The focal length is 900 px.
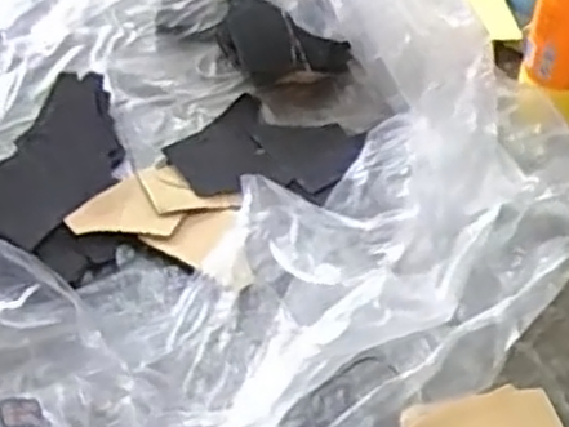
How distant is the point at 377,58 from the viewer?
641 millimetres

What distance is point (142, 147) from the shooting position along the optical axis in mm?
705

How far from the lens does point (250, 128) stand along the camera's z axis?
71.2cm

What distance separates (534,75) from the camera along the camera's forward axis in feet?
2.237

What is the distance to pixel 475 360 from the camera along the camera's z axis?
562mm

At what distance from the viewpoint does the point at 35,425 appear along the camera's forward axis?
529 millimetres

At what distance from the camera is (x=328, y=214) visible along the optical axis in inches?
24.24

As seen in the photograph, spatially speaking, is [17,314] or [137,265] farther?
[137,265]

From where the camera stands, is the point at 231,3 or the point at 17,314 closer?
the point at 17,314

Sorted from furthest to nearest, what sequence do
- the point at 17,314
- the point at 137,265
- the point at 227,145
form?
1. the point at 227,145
2. the point at 137,265
3. the point at 17,314

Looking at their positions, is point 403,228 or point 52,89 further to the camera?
point 52,89

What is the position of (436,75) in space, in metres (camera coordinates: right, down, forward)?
(0.092, -0.083, 0.541)

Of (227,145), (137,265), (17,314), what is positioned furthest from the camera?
(227,145)

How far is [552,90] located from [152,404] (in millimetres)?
384

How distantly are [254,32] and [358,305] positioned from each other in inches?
11.96

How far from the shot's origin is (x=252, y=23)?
72.5 cm

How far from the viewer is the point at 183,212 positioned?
65.1cm

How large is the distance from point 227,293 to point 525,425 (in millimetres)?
200

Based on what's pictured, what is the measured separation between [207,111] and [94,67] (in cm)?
11.2

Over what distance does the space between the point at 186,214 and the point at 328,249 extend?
115mm

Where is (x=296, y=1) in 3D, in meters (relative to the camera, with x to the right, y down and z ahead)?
(0.008, -0.152, 0.644)

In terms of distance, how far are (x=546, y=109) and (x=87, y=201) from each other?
0.330 meters

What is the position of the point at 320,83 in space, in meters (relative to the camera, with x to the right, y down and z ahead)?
(0.029, -0.106, 0.733)
